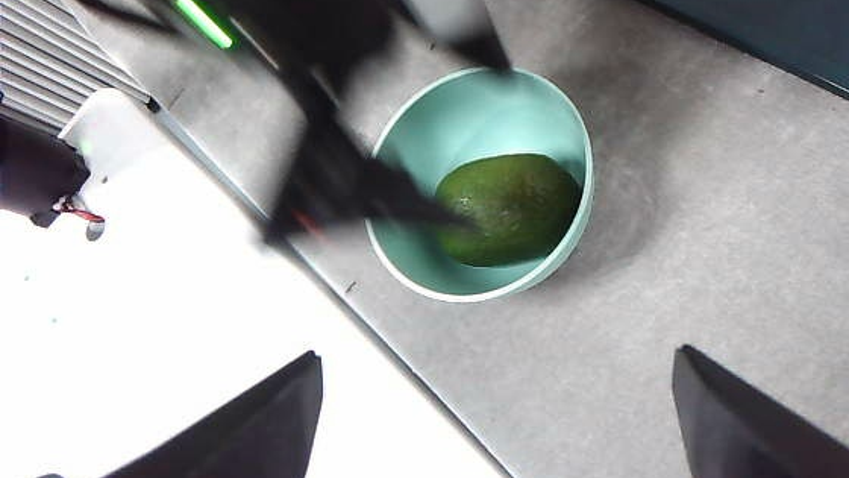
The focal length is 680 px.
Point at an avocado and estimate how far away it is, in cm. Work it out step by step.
Pixel: (520, 199)
Edge pixels: (500, 157), (517, 262)
Apparent size = sqrt((517 - 500)^2 + (262 - 157)^2) = 106 px
True size ≈ 5.2 cm
Distance = focal length * true size / apparent size = 680 * 5.2 / 106 = 33.4 cm
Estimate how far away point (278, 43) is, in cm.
20.2
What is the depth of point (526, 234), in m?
0.324
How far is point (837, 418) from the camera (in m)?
0.291
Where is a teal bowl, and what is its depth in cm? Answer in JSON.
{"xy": [476, 113], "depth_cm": 36.6}
